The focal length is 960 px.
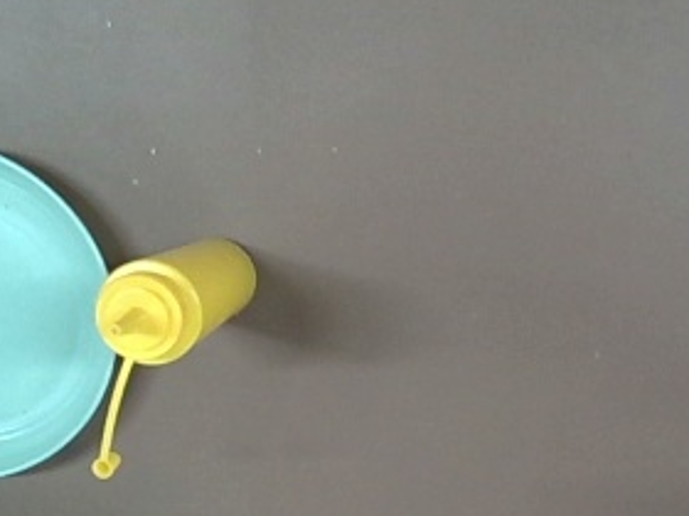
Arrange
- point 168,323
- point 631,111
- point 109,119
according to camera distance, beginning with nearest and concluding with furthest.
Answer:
point 168,323 < point 631,111 < point 109,119

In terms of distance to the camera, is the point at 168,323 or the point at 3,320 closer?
the point at 168,323

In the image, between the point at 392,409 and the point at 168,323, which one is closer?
the point at 168,323

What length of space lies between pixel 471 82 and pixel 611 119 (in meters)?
0.082

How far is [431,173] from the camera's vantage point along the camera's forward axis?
0.555 metres

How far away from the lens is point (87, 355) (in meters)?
0.579

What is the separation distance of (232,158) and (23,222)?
0.126m

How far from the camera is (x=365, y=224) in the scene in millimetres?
563

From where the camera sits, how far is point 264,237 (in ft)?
1.874

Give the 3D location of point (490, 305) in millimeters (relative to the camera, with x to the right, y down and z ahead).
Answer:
(87, 29, 560)

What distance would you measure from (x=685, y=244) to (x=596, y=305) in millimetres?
63

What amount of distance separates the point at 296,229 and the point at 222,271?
0.076m

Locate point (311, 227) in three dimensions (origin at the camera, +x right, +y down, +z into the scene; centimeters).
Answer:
(-1.8, -1.7, 56.7)

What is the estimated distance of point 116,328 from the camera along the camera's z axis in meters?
0.428

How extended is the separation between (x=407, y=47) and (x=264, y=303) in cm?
16.9

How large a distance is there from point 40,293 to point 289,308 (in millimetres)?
145

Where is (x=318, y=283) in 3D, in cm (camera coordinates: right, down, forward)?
(-1.4, 1.6, 57.0)

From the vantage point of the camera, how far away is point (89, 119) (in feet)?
1.889

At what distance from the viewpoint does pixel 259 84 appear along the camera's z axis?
56.1 cm

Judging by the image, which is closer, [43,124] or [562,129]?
[562,129]

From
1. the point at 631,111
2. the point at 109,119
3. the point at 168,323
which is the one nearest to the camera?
the point at 168,323

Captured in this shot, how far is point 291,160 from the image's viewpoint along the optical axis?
0.564 m

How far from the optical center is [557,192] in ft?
1.797
